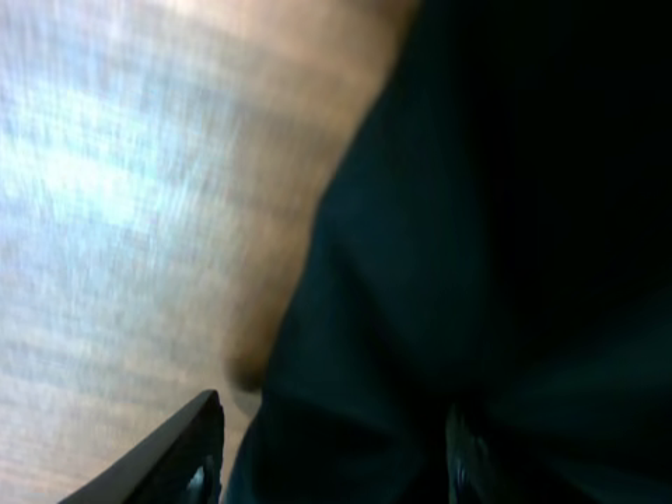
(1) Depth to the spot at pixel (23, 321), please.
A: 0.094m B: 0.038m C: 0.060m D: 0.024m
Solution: A
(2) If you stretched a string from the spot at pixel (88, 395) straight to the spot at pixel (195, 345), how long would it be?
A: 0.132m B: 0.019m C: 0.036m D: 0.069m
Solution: C
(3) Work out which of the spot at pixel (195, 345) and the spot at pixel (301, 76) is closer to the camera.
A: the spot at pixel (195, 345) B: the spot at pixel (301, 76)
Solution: B
